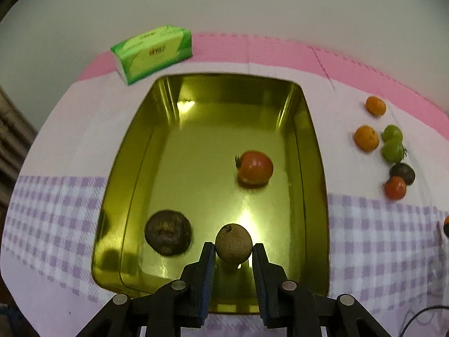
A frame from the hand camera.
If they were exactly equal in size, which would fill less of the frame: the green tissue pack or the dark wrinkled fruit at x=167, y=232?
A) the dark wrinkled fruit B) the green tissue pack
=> B)
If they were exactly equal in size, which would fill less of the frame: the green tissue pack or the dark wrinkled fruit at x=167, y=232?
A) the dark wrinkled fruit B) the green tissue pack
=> B)
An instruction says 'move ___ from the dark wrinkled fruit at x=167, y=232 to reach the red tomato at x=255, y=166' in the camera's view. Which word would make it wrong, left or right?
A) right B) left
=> B)
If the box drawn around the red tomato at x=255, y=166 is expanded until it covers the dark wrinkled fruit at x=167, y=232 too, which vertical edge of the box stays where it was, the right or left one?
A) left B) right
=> B)
